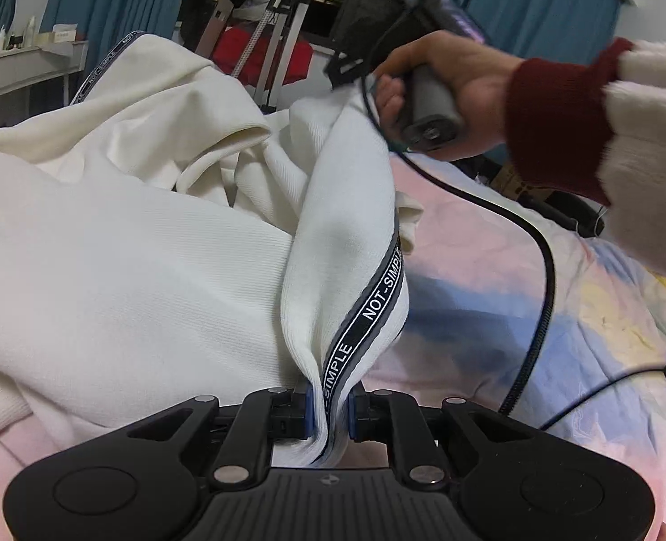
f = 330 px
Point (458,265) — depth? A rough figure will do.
~34 centimeters
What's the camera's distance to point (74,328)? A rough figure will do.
~12 centimeters
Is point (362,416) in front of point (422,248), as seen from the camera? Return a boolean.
True
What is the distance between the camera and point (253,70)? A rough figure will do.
~121 centimeters
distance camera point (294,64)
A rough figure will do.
~125 centimeters
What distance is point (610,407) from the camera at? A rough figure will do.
~23 centimeters
